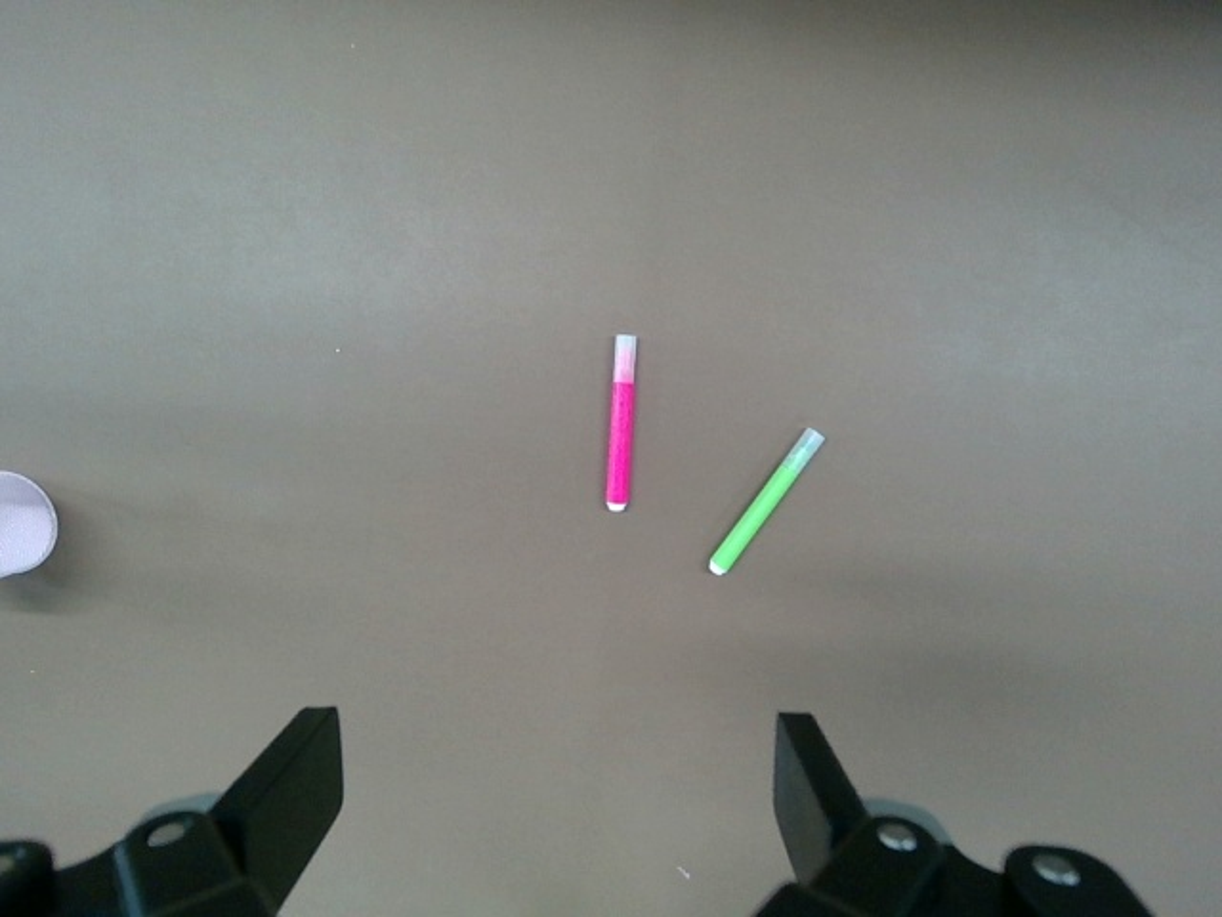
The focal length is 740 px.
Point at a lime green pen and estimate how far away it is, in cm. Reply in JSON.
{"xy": [766, 501], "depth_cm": 56.5}
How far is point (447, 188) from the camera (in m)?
0.546
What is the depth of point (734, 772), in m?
0.601
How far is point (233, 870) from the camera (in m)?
0.106
